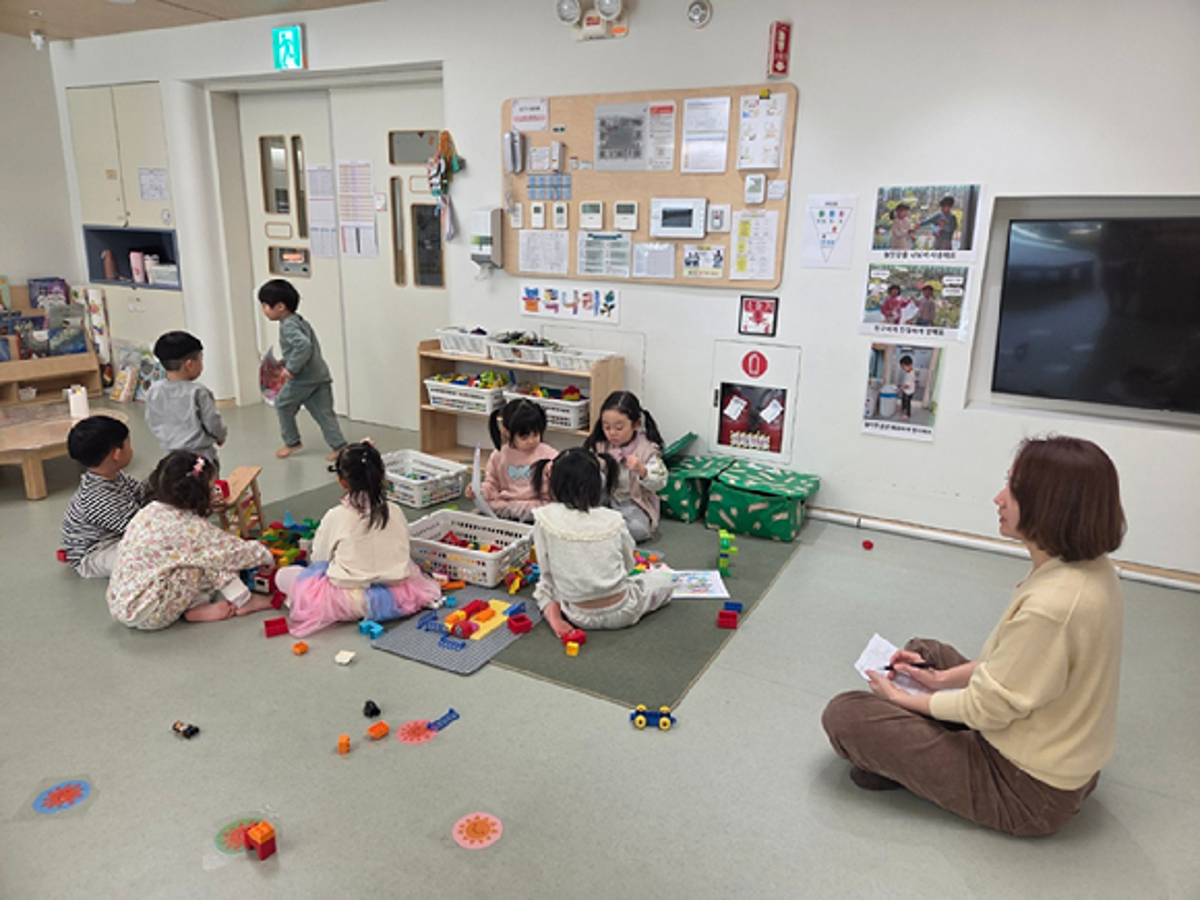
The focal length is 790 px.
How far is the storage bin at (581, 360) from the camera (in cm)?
449.4
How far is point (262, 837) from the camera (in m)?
1.88
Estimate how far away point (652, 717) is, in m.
2.42
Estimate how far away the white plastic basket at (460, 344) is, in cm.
482.8
